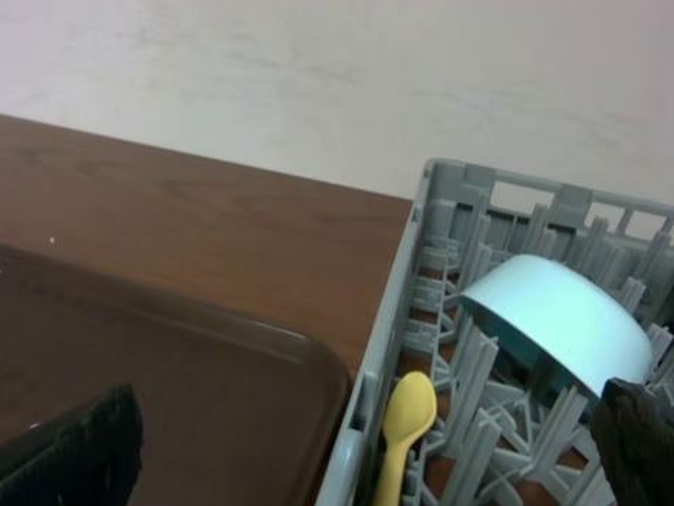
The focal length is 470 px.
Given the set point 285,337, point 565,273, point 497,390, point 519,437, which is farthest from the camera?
point 285,337

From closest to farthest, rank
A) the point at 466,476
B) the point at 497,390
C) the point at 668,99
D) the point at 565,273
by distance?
the point at 466,476 → the point at 565,273 → the point at 497,390 → the point at 668,99

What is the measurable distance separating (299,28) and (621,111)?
0.371 m

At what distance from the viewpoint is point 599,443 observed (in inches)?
3.42

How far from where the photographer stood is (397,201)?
1.975ft

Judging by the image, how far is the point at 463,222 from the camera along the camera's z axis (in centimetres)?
45.5

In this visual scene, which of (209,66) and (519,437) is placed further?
(209,66)

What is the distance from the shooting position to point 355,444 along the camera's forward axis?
172 mm

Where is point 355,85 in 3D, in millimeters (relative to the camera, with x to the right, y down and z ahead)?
(23, -199, 553)

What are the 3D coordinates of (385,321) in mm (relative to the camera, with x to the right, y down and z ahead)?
(25, 35, 241)

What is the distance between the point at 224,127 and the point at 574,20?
0.429 metres

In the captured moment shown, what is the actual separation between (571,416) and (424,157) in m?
0.382

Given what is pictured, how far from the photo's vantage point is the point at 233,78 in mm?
589

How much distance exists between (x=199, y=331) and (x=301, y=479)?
5.67 inches

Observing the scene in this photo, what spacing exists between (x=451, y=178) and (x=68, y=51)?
541mm

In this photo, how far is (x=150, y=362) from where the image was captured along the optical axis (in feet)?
1.069

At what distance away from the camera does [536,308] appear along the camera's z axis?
243 millimetres

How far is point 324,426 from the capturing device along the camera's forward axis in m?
0.295

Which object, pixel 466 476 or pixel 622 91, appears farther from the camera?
pixel 622 91

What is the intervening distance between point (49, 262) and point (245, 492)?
27.3 centimetres

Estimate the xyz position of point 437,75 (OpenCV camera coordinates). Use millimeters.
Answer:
(114, -201, 522)

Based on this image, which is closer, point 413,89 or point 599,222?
point 599,222

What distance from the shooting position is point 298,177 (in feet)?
2.065
